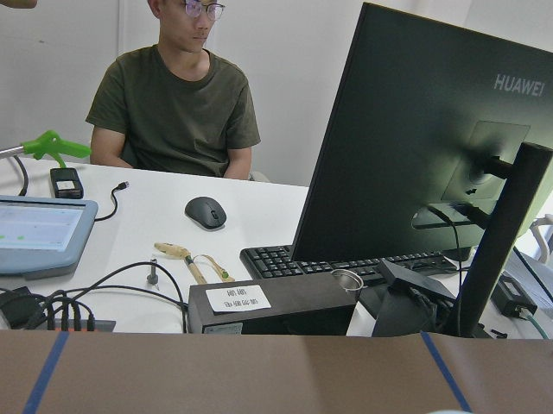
(1) Could you estimate how far the surface at (219, 339) is from the camera in inches?
Solution: Roughly 16.7 inches.
(2) Where along the depth axis is the surface at (266, 346), counting from the camera in inches?
Solution: Roughly 16.8 inches.
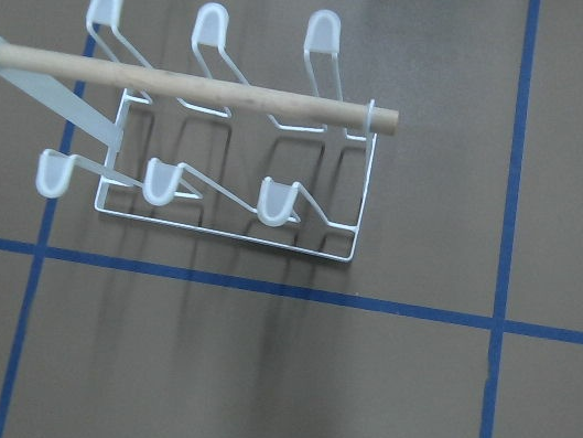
(3) Could you estimate how far the surface at (17, 362) is from the camera in inches?
Solution: Roughly 17.5 inches.
(4) Where along the depth axis is the surface at (539, 201), counting from the camera in inches?
Solution: Roughly 16.5 inches.
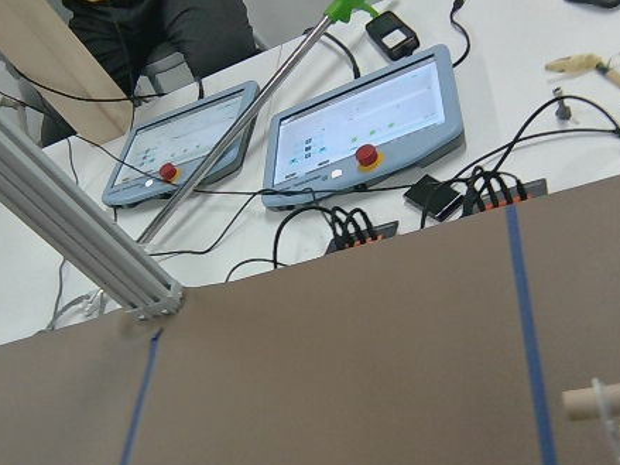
(5) Could you estimate how far the surface at (492, 263) is from the camera in inches?
Solution: Roughly 22.6 inches.
(6) Where along the depth axis is the surface at (109, 113), counting from the camera in inches?
Solution: Roughly 53.1 inches.
